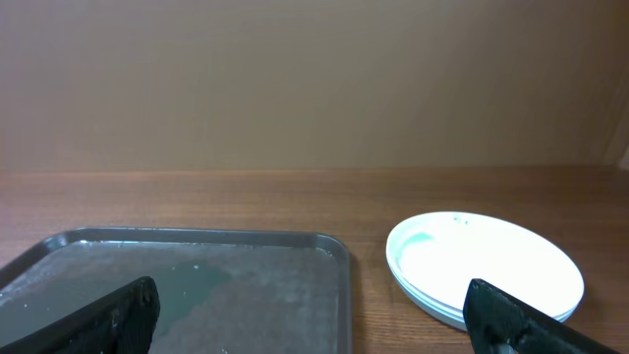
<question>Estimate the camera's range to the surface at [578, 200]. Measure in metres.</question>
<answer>0.489 metres</answer>
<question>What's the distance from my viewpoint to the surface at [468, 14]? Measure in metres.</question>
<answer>0.502 metres</answer>
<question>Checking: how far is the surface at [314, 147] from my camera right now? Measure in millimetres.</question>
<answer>616 millimetres</answer>
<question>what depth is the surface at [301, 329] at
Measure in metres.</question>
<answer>0.297 metres</answer>
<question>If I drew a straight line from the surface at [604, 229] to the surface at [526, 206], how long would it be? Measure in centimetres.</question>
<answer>9.2 centimetres</answer>
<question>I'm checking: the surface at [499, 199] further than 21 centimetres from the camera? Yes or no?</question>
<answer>yes</answer>
